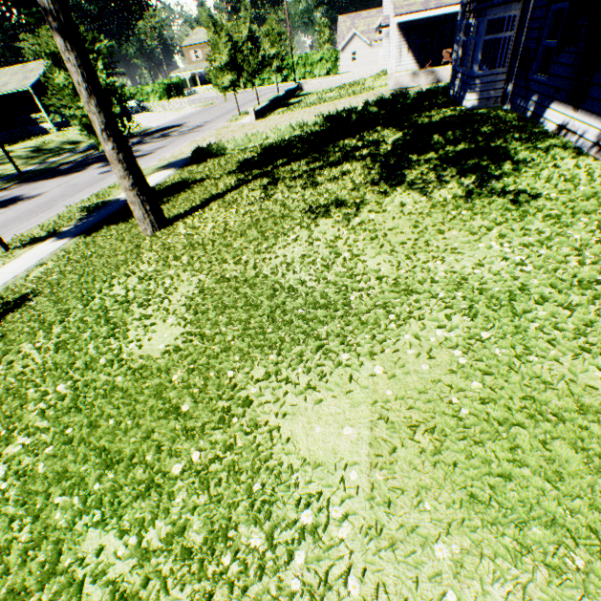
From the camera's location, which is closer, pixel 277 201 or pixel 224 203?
pixel 277 201

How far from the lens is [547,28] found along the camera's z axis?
8219 mm

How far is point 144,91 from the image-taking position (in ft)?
188

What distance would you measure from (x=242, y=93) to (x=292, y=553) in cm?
6108

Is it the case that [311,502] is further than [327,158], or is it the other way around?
[327,158]

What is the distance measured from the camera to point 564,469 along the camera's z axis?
7.65ft

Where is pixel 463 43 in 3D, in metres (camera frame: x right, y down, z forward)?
(7.08, -11.12, 13.22)

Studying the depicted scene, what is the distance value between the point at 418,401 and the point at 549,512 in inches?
46.9

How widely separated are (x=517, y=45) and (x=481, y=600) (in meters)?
14.3

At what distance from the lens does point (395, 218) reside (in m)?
6.11

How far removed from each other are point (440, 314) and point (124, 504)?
13.2 feet

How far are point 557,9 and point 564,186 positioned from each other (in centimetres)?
656

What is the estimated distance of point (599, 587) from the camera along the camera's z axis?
1821mm

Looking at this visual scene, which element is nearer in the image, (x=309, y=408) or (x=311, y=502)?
(x=311, y=502)

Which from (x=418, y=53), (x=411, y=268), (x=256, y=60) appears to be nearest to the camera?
(x=411, y=268)

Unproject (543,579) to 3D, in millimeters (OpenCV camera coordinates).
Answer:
(1564, 1797, 1957)

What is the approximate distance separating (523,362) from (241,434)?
2.96m

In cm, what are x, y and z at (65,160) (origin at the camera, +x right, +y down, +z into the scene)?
(-1816, -1085, 2376)

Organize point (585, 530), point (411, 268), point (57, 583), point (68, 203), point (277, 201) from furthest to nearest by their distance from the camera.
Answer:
1. point (68, 203)
2. point (277, 201)
3. point (411, 268)
4. point (57, 583)
5. point (585, 530)

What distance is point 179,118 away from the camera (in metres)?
34.8

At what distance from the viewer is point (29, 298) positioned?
7.72 meters

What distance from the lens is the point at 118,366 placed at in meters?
4.62

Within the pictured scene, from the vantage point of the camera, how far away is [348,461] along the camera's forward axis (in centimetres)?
277
